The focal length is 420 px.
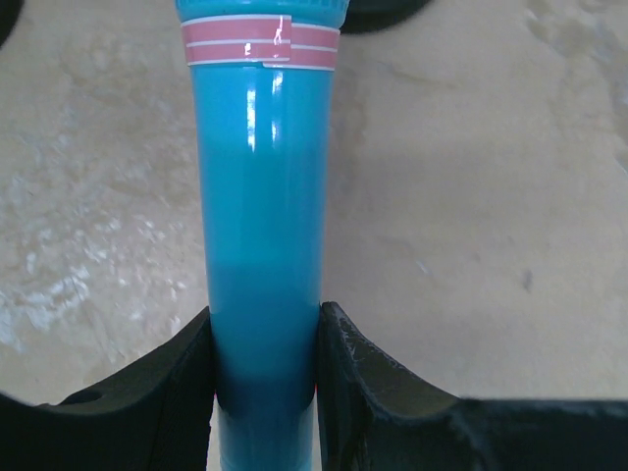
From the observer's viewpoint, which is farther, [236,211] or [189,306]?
[189,306]

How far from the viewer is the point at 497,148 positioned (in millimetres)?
209

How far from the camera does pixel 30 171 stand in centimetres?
18.8

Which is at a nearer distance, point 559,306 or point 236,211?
point 236,211

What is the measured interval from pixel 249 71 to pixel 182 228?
12.1 cm

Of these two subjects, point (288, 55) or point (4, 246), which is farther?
point (4, 246)

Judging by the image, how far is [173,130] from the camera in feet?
0.638

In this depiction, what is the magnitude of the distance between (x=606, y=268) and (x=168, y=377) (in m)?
0.218

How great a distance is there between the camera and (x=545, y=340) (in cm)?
21.0

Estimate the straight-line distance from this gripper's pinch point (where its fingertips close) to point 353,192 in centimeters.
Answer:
7.9

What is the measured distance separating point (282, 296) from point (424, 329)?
119 millimetres

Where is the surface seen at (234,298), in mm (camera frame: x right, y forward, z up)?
(-20, 106, -16)

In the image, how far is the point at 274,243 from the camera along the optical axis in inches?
3.98

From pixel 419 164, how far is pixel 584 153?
0.274 ft

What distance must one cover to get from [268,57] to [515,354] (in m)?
0.188

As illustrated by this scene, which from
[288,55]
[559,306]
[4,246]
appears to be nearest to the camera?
[288,55]

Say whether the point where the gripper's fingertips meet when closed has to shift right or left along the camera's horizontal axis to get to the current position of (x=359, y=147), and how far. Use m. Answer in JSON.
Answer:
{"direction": "right", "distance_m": 0.035}

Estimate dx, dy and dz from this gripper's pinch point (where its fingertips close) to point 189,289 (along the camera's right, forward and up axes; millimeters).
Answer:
(-44, 47, 1)

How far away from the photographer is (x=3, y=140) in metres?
0.187

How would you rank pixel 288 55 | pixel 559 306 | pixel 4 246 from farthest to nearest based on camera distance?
pixel 559 306 → pixel 4 246 → pixel 288 55

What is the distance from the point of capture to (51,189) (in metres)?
0.189

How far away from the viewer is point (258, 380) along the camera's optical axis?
0.371 ft

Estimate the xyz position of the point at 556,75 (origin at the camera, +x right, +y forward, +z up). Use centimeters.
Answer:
(11.9, 21.2, 7.9)

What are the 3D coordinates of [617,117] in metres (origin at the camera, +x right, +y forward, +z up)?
(0.151, 0.215, 0.059)

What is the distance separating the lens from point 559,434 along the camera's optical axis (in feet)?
0.107

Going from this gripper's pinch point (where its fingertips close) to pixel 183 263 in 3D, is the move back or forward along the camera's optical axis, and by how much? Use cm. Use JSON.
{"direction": "forward", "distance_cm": 4.7}

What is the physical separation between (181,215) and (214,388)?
100 millimetres
